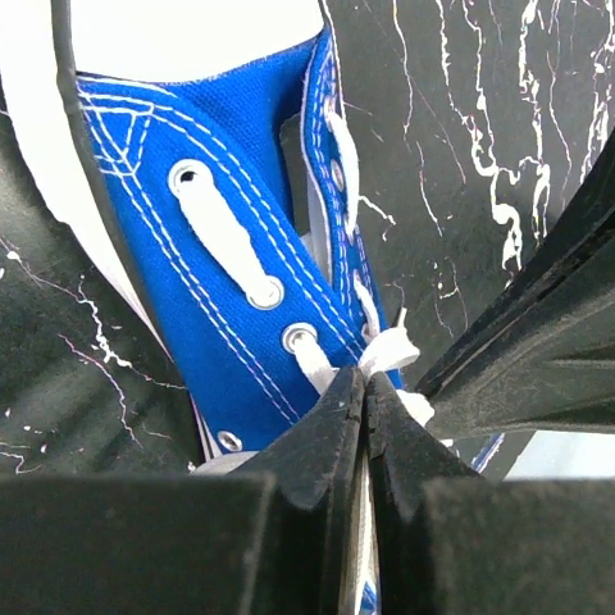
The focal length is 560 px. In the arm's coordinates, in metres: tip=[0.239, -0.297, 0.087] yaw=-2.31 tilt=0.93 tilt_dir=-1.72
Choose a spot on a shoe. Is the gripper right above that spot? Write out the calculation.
Shoe: pixel (160, 89)
Spot straight below the gripper: (212, 307)
Offset right in the image ≈ -0.032 m
Offset up in the image ≈ 0.072 m
Image right, in the arm's axes = (cos(yaw), sin(yaw)) = (cos(-2.31), sin(-2.31)) = (-0.674, -0.739)
Image up, in the arm's axes = (-sin(yaw), cos(yaw)) = (0.739, -0.674)
Move = offset right × image right + offset up × image up = -0.032 × (-0.674, -0.739) + 0.072 × (0.739, -0.674) = (0.075, -0.025) m
Goal = tip + move = (0.239, -0.297) + (0.075, -0.025) = (0.314, -0.322) m
Distance to move = √(0.075² + (-0.025)²) = 0.079 m
Lined up (within 0.02 m)? 0.079 ≥ 0.02, so no
